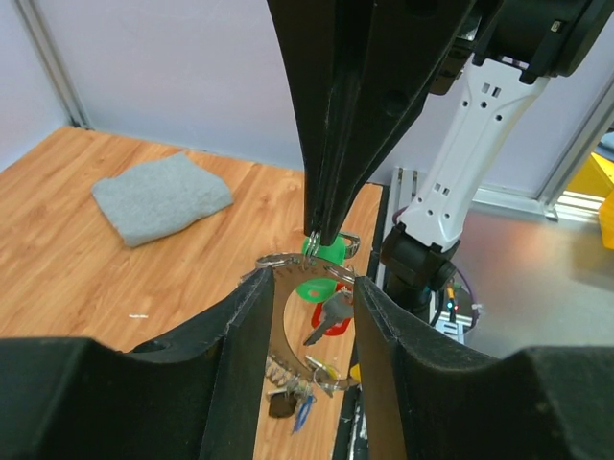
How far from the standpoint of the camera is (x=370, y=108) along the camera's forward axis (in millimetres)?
116

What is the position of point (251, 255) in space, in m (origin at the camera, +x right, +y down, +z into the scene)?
(-0.097, 0.035, 0.595)

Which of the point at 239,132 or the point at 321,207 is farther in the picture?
the point at 239,132

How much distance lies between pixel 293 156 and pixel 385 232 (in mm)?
284

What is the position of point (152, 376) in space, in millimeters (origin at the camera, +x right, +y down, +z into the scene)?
(-20, 18, 46)

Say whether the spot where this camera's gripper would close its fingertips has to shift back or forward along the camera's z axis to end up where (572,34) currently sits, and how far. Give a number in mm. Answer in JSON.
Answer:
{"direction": "forward", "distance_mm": 144}

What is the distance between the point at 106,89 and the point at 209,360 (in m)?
0.900

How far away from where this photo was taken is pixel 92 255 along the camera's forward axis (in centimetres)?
57.7

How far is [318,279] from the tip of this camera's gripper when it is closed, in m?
0.030

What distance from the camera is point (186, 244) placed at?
0.601m

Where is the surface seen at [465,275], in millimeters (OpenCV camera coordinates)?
(242, 67, 591)

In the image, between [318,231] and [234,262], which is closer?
[318,231]

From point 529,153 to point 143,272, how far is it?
688 mm

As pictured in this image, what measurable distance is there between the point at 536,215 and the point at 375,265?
0.348 m

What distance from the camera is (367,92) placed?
0.365 ft

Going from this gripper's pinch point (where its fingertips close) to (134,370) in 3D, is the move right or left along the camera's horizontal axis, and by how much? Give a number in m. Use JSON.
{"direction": "left", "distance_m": 0.020}

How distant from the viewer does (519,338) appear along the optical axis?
51.9 centimetres

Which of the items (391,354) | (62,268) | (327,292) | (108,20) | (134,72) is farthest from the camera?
(134,72)

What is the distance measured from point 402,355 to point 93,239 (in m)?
0.646

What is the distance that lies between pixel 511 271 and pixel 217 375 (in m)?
0.634

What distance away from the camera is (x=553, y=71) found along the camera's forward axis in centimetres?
31.6

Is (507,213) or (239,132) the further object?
(239,132)

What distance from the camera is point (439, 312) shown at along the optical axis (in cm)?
53.5

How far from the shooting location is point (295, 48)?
0.353ft

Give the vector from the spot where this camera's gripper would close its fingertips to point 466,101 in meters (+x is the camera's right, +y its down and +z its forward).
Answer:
(0.148, -0.146, 0.208)

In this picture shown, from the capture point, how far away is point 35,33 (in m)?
0.709

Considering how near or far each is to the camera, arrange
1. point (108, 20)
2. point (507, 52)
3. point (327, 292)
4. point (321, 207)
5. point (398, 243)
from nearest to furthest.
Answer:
point (321, 207)
point (327, 292)
point (507, 52)
point (398, 243)
point (108, 20)
